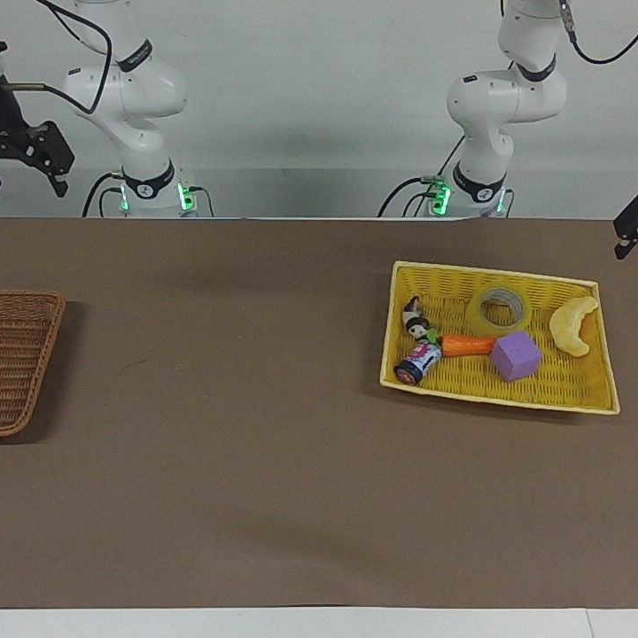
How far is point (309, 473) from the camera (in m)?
0.897
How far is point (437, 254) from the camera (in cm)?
119.2
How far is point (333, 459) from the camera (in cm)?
91.1
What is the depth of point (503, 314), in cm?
107.8
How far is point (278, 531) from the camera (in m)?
0.839
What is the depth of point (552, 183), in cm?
198.7
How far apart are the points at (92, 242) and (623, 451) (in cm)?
112.0
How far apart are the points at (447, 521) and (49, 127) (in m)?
0.783
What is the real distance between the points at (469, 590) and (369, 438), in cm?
27.0
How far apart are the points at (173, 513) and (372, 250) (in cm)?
67.4
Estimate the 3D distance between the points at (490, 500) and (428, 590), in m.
0.179
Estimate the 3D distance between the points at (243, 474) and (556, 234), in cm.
86.5
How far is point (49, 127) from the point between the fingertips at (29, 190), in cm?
11.7
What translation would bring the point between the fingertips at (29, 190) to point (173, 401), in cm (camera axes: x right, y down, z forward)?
12.7, 31.7, 25.7
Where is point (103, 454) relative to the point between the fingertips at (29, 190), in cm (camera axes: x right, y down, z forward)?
2.5, 39.5, 19.5
